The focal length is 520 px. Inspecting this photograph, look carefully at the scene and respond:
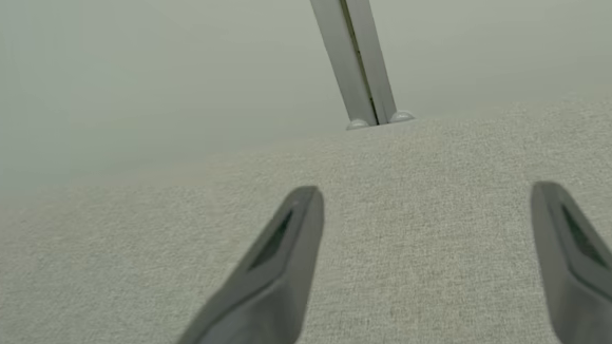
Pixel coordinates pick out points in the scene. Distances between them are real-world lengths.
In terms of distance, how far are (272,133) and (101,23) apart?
28.8 centimetres

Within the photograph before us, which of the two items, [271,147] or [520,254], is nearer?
[520,254]

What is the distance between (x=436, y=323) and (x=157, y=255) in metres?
0.212

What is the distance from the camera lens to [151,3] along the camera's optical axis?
30.54 inches

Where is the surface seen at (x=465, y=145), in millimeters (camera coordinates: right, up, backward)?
(122, 20, -387)

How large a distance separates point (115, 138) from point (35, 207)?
1.252ft

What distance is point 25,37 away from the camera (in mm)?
854

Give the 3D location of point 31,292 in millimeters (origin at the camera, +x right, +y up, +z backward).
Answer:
(-186, -83, -400)

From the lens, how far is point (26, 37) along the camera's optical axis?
85.4cm

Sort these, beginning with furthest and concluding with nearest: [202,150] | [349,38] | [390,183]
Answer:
1. [202,150]
2. [349,38]
3. [390,183]

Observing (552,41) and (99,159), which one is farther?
(99,159)

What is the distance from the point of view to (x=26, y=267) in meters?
0.436

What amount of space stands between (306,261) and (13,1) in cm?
88.3

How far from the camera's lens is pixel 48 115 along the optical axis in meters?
0.926

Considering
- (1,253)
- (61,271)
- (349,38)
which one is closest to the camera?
(61,271)

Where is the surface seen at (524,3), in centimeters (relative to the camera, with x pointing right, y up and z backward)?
(28.6, 22.2, -64.3)

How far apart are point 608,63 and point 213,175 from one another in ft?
1.792

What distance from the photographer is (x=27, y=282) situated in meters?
0.415

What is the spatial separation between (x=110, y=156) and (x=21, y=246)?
48.4 centimetres

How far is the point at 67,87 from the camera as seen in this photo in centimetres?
88.6

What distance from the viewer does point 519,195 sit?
309 mm

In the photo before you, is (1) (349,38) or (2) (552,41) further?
(1) (349,38)

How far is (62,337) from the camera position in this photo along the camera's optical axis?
34.5 cm
